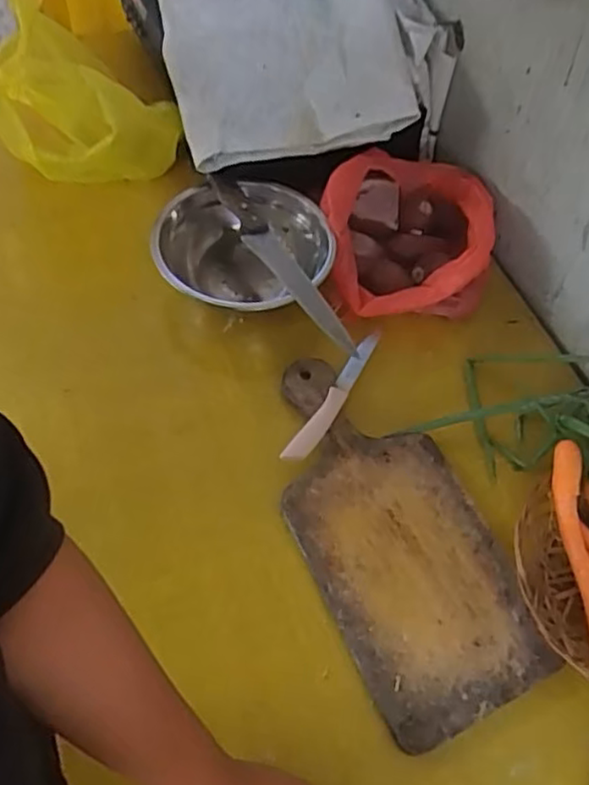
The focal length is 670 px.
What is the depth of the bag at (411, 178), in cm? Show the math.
Endpoints: (320, 206), (494, 206)
Actual size ≈ 20.0 cm
Size in pixels = 494 − 320 = 174 px
Distance = focal length × actual size / size in pixels = 670 × 20.0 / 174 = 77.0 cm
